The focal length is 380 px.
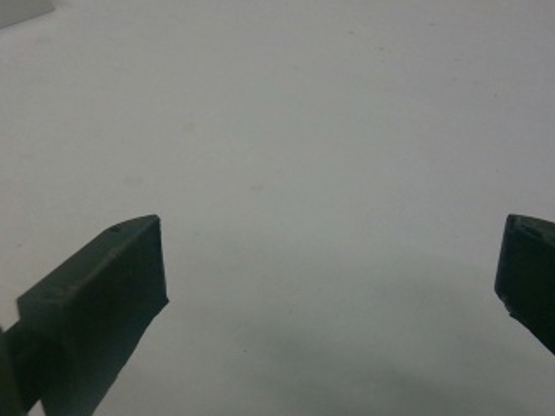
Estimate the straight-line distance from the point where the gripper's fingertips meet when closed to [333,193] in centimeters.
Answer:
5.8

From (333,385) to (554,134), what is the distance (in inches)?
6.61

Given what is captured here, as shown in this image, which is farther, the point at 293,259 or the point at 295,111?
the point at 295,111

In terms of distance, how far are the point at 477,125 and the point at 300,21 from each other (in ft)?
0.505

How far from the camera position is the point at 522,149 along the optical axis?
178 millimetres

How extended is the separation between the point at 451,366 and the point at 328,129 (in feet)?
0.406

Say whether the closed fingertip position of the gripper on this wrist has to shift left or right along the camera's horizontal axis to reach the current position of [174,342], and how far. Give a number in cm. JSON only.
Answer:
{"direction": "left", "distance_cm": 4.9}

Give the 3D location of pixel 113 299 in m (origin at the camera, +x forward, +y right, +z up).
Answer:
(0.071, -0.030, -0.017)

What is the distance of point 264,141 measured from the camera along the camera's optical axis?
0.630 ft

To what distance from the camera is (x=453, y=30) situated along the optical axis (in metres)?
0.257

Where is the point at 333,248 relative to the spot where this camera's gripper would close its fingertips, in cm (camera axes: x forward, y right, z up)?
(3.7, 0.8, -1.0)

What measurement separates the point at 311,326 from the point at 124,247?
0.076m

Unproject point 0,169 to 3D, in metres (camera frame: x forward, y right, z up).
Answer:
(0.189, -0.135, 0.019)

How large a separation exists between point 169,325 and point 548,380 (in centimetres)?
12.4

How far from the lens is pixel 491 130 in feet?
0.617

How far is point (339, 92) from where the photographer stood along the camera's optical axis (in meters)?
0.216

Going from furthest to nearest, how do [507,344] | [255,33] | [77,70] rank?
[255,33], [77,70], [507,344]

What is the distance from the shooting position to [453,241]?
0.482 ft

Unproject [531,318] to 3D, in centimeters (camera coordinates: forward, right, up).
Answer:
(8.1, 5.7, -2.5)

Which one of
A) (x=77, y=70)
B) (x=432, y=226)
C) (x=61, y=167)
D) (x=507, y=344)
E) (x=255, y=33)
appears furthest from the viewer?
(x=255, y=33)

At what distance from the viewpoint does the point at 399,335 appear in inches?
4.92

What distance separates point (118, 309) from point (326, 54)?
217 millimetres

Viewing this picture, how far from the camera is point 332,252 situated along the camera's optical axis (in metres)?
0.148

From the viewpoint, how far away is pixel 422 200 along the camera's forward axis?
6.36 inches

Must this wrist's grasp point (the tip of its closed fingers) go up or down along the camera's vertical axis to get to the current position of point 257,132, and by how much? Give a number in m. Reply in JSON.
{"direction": "up", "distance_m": 0.046}

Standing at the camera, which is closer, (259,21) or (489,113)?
(489,113)

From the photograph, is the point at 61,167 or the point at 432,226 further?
the point at 61,167
